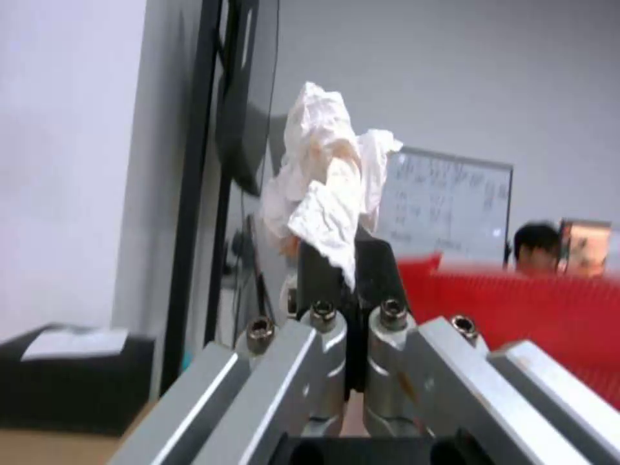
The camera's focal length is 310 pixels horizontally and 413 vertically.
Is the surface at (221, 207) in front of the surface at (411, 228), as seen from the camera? Yes.
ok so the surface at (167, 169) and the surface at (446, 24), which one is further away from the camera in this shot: The surface at (446, 24).
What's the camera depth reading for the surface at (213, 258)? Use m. 1.28 m.
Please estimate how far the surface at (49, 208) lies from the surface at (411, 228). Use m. 2.64 m.
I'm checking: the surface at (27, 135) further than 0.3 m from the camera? Yes.
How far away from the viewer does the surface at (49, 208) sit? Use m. 0.60 m.
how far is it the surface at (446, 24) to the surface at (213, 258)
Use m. 2.62 m.
